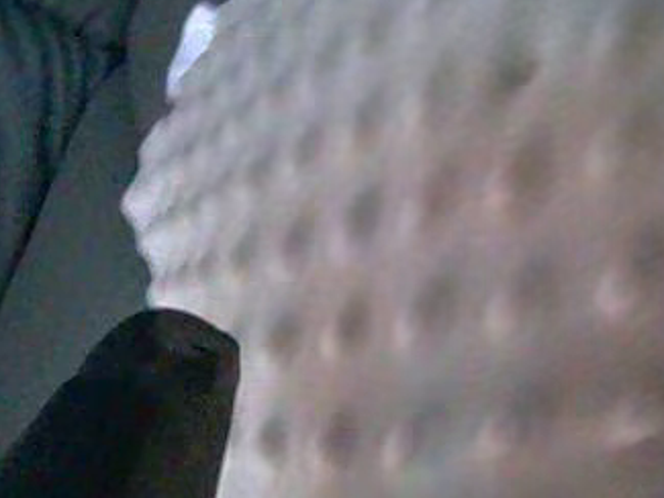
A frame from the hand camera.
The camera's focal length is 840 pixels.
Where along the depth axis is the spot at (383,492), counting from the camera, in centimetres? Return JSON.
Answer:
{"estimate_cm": 13.2}
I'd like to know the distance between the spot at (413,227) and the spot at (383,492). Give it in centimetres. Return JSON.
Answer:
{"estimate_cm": 4.5}
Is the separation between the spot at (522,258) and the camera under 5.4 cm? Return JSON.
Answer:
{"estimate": false}
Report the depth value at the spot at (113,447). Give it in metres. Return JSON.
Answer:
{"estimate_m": 0.072}
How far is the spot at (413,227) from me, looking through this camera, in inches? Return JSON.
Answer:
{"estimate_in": 5.7}
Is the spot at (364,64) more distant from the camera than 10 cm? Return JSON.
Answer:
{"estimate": true}
